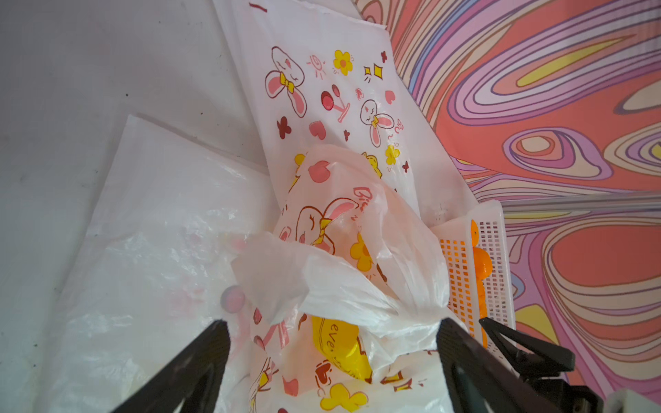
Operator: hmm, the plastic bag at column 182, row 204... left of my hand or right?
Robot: left
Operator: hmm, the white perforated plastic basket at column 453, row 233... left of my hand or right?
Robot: right
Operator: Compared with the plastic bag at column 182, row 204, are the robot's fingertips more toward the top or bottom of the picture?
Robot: bottom
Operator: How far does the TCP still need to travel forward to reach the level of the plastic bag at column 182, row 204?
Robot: around 11.9 cm
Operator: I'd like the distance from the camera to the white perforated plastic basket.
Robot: around 43.4 cm
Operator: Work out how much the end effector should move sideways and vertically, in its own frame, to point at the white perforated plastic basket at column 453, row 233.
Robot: 22.8 cm right, then 15.5 cm down
